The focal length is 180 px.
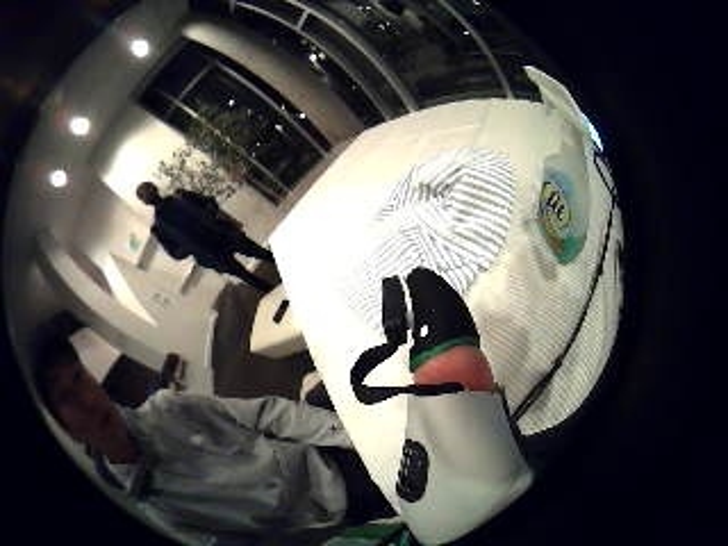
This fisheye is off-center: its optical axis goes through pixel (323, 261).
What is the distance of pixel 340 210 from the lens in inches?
20.37

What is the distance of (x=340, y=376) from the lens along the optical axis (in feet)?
0.784

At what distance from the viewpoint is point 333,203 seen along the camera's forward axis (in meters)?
0.582

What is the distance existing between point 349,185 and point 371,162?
11.9cm

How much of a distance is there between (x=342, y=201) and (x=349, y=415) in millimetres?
538

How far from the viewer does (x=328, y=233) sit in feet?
1.623

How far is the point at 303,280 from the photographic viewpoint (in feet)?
1.498

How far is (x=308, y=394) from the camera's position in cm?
49.2

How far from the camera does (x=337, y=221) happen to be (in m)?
0.489

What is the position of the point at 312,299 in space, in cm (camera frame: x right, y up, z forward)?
(-2.3, -8.7, 39.1)

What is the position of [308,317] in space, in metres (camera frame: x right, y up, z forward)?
(-0.032, -0.123, 0.371)

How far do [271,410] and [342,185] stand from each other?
758mm

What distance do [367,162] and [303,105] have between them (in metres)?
1.905

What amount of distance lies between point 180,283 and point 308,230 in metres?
2.970

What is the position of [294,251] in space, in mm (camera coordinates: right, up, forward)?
(-97, 32, 599)

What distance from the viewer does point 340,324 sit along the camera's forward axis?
0.297 m

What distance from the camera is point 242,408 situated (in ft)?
1.149

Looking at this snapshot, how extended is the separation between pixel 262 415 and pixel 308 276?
1.337 feet
